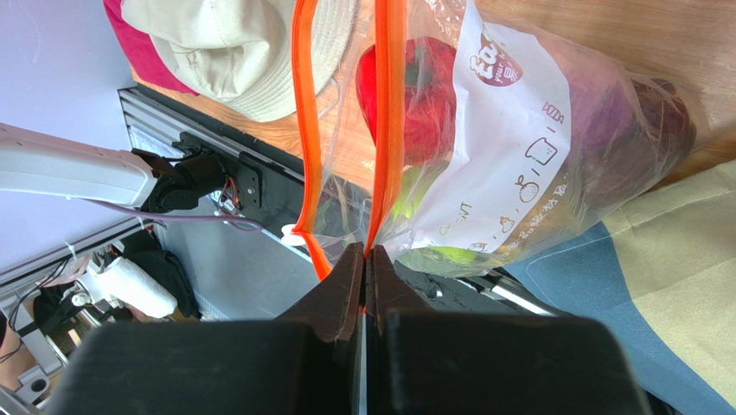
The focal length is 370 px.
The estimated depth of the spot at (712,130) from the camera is 10 in.
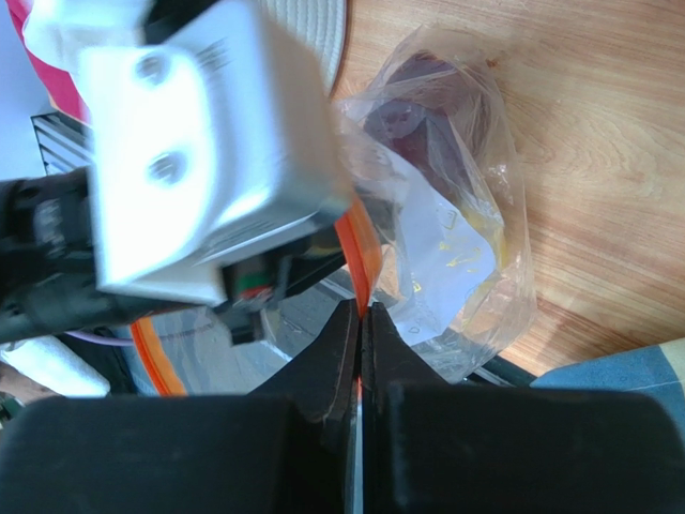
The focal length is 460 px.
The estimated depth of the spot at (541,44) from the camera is 10 in.
